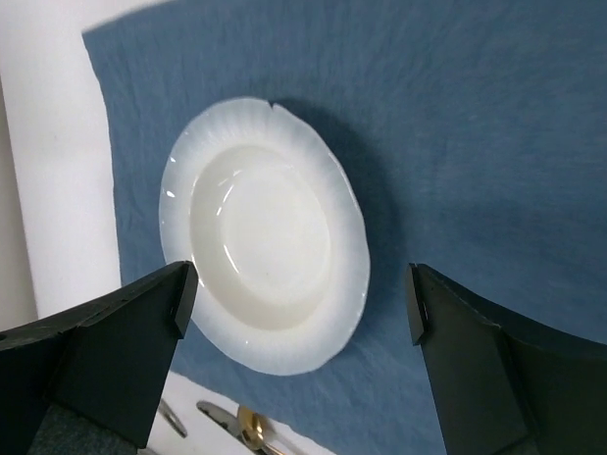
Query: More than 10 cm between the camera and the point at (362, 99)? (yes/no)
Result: Yes
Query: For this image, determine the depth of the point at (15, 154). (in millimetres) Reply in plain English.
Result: The point at (15, 154) is at a depth of 609 mm.
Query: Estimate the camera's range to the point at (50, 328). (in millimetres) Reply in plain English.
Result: Seen from the camera, the point at (50, 328) lies at a depth of 85 mm.
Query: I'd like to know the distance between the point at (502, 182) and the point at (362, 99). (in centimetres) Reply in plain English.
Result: The vector from the point at (502, 182) to the point at (362, 99) has a length of 10.3 cm.
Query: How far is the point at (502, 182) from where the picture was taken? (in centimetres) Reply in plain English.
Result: The point at (502, 182) appears at a camera distance of 21.3 cm.
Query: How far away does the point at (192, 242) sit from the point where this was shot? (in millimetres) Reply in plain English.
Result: The range from the camera to the point at (192, 242) is 346 mm.
